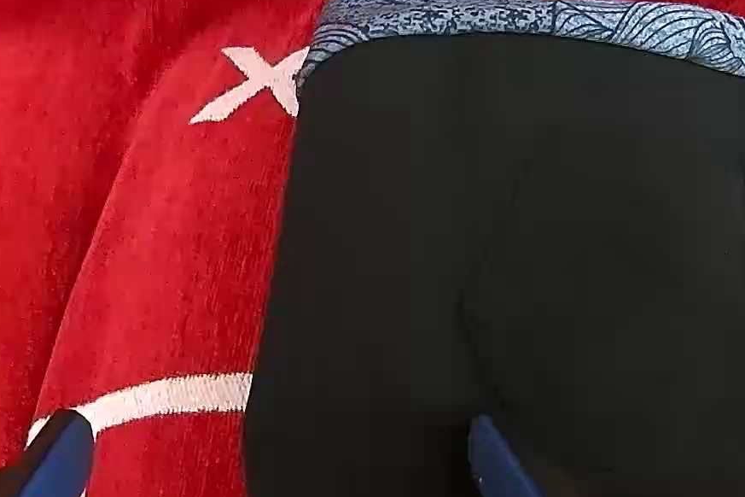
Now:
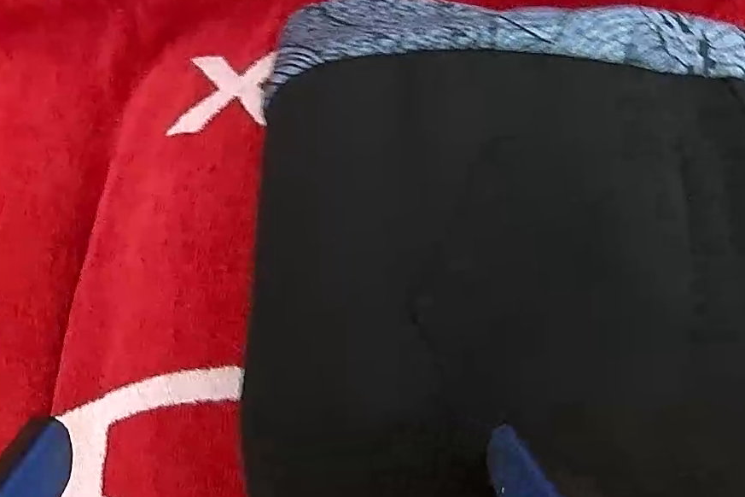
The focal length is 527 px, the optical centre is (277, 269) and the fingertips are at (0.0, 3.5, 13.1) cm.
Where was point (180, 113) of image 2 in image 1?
[205, 101]
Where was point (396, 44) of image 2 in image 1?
[448, 23]
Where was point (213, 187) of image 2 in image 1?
[235, 178]
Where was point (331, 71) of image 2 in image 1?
[376, 49]
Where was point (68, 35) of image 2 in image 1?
[91, 14]
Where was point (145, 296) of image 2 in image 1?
[150, 291]
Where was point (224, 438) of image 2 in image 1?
[226, 455]
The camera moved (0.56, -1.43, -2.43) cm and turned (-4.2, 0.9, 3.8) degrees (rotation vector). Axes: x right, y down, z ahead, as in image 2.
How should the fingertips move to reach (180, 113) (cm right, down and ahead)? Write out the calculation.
In image 1: (205, 101)
Lens distortion: small
Without the rotation = (205, 101) rotated by (4.2, -0.9, -3.8) degrees = (182, 63)
Disparity in y = 63 − 113 = -50 px
Pixels from centre = 63 − 269 = -206 px
Depth = (focal length × move down − pixels from centre × move ahead) / disparity = (527 × (-1.43) − (-206) × (-2.43)) / (-50) = (-753.61 − 500.58) / (-50) = -1254.19 / (-50) = 25.1 cm
Right of the camera ≈ -4.8 cm
Down from the camera ≈ -7.8 cm
From the fingertips = (right, down, depth) − fingertips = (-4.8, -7.8, 25.1) − (0.0, 3.5, 13.1) = (-4.8, -11.3, 12.0) cm
Is that point where the fingertips would close? no
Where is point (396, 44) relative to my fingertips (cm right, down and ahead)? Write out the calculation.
In image 1: (448, 23)
Lens distortion: too large to triangulate
Depth ≈ 15.4 cm
Right of the camera ≈ 3.8 cm
Down from the camera ≈ -7.1 cm
From the fingertips = (right, down, depth) − fingertips = (3.8, -7.1, 15.4) − (0.0, 3.5, 13.1) = (3.8, -10.6, 2.3) cm
Is that point where the fingertips would close? no
